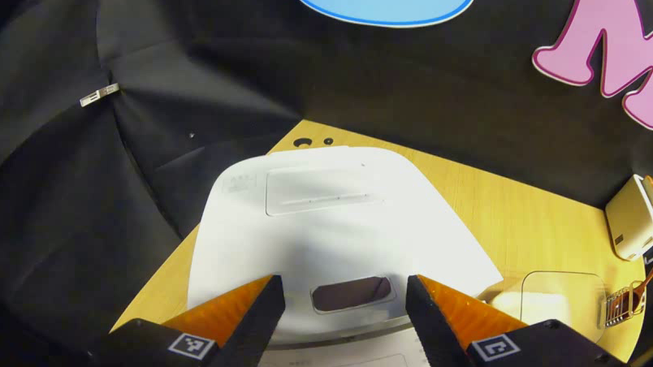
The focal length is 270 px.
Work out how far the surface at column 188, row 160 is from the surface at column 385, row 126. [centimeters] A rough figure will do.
59 cm.
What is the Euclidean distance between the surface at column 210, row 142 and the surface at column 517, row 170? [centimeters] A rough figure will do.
84 cm.
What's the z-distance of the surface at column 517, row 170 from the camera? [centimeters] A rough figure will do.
49 cm.
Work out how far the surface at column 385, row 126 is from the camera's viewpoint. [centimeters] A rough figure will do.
55 cm.
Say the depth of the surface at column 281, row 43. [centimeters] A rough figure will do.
42 cm.
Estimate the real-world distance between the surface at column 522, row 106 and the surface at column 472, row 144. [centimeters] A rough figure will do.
16 cm.
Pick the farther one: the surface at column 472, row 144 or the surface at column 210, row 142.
The surface at column 210, row 142.
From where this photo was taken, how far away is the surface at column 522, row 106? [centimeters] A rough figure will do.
35 cm.
